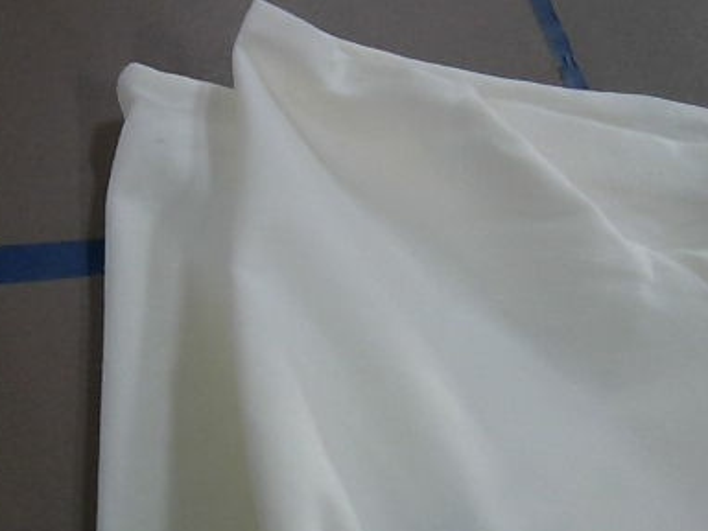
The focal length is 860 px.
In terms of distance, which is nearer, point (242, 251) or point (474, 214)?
point (242, 251)

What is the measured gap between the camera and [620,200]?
0.286m

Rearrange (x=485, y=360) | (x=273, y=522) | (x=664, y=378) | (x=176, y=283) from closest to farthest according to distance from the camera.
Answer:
(x=273, y=522) < (x=176, y=283) < (x=485, y=360) < (x=664, y=378)

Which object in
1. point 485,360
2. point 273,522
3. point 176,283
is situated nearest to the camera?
point 273,522

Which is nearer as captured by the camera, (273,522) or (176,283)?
(273,522)

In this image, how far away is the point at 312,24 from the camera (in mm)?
272

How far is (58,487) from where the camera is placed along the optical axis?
0.613ft

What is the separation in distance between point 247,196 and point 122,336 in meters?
0.049

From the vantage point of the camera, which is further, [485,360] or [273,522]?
[485,360]

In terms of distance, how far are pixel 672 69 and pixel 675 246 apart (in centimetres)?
8.1

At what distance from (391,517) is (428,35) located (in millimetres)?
161

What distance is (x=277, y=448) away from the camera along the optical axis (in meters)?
0.196

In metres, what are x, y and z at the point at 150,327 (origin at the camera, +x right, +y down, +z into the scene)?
(-0.050, 0.015, 0.205)

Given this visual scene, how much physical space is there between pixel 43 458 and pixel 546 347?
0.143 metres

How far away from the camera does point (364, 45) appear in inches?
10.92

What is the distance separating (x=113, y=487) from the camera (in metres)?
0.191

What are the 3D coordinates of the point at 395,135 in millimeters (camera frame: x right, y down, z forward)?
(12, -38, 252)

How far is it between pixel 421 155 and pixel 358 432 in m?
0.086

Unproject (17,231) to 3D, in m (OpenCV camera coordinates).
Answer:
(-0.083, -0.009, 0.206)

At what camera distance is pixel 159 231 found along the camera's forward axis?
0.215m

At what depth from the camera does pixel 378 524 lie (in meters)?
0.204

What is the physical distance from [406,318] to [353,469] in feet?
0.149

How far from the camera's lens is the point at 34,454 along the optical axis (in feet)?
0.616
